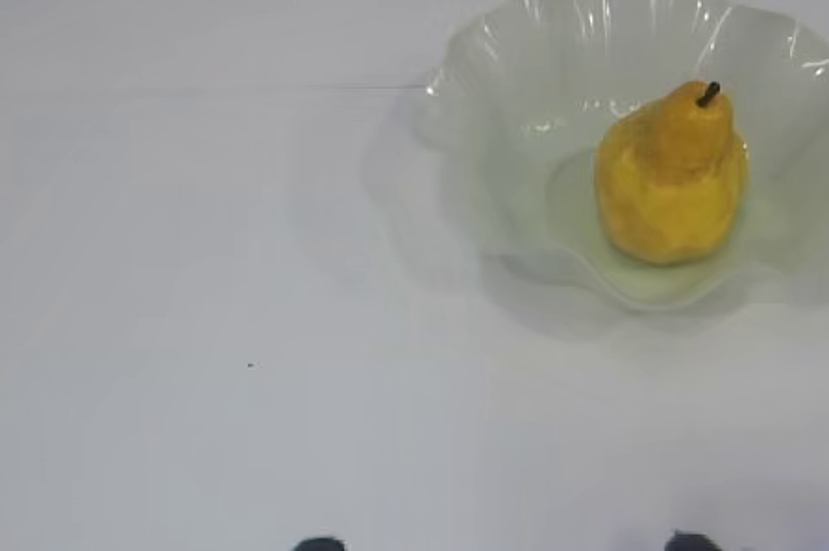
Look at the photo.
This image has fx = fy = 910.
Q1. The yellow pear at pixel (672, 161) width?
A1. ~68 mm.

